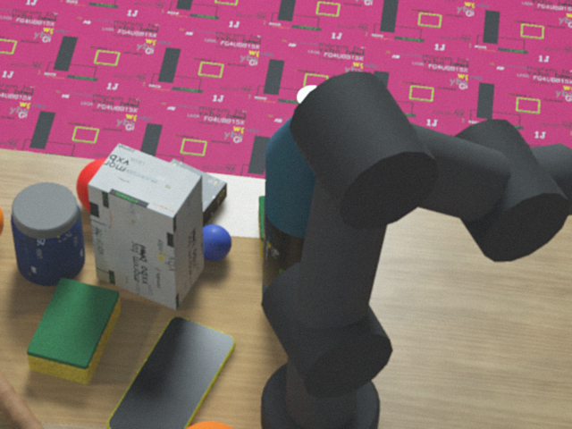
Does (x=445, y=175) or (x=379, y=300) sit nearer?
(x=445, y=175)

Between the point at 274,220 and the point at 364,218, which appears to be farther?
the point at 274,220

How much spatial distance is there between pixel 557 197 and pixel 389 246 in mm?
369

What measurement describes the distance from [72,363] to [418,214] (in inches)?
17.18

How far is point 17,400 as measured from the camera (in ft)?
5.757

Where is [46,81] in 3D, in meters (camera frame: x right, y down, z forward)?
(-0.432, -0.240, 3.149)

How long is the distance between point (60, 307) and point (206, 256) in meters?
0.173

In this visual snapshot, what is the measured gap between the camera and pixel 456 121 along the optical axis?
3.112m

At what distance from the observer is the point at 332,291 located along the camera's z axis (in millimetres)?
1560

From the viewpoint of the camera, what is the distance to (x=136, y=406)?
1774 millimetres

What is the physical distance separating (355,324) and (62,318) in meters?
0.363

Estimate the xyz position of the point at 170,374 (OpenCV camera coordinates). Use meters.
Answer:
(-0.120, 0.165, 1.800)

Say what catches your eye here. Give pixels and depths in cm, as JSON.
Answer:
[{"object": "jar", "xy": [47, 233], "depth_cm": 180.8}, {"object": "sponge", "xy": [74, 331], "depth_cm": 180.0}]

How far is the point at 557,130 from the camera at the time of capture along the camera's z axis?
10.188 feet

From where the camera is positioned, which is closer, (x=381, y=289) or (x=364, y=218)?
(x=364, y=218)

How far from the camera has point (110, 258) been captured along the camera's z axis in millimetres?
1848

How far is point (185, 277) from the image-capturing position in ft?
6.073

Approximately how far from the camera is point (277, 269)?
178.8 cm
